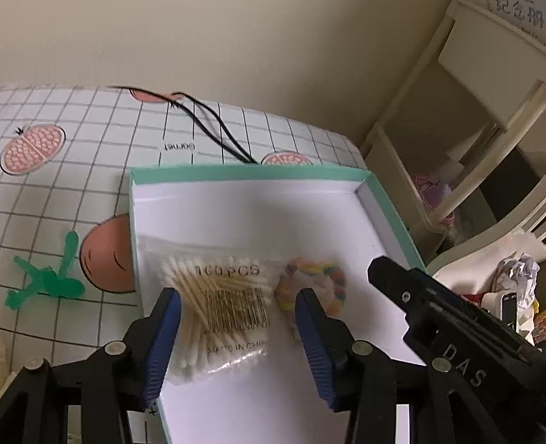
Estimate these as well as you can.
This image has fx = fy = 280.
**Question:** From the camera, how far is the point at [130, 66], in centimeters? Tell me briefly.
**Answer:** The camera sees the point at [130, 66] at a depth of 30.4 cm.

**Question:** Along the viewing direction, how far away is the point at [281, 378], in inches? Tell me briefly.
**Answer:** From the lens, the point at [281, 378] is about 6.3 in away.

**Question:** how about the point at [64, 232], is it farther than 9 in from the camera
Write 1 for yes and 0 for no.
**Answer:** 0

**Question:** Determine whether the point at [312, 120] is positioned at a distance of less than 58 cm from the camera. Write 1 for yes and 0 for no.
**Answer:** 1

